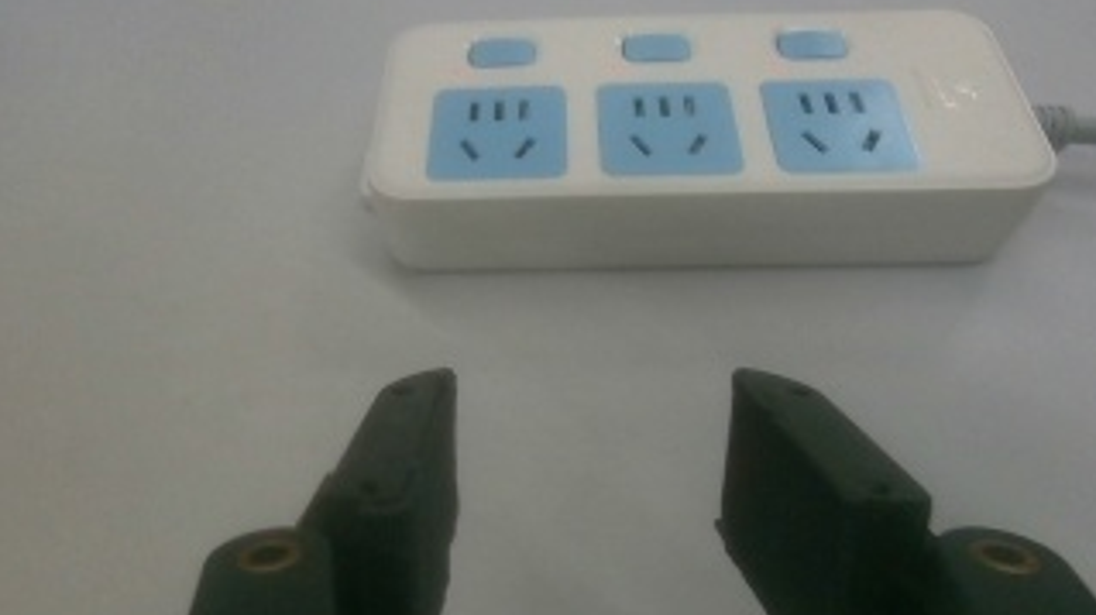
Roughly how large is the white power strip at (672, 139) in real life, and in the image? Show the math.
Physical size: about 16.6 cm
Edge pixels: (372, 144), (1042, 135)
Size in the image = sqrt((1042 - 372)^2 + (144 - 135)^2) = 670 px
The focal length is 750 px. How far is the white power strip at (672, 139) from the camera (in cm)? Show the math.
Distance from the camera = focal length * physical size / size in the image = 750 * 16.6 / 670 = 18.6 cm
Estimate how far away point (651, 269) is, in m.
0.201
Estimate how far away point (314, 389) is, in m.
0.185
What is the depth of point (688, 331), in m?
0.191
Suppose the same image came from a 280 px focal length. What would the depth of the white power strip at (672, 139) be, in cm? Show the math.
Distance from the camera = focal length * physical size / size in the image = 280 * 16.6 / 670 = 6.9 cm
